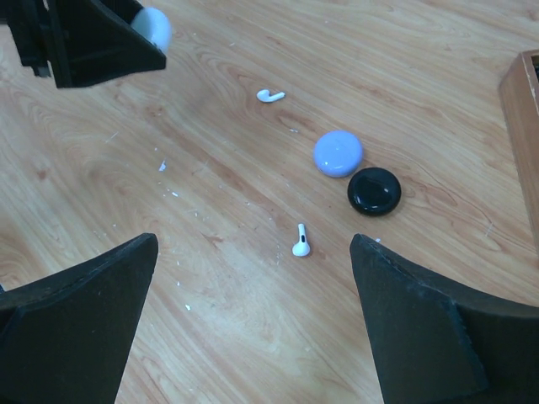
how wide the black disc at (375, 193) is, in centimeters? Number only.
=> 4.8
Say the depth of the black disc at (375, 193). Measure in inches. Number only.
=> 12.0
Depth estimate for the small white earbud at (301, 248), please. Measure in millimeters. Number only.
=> 308
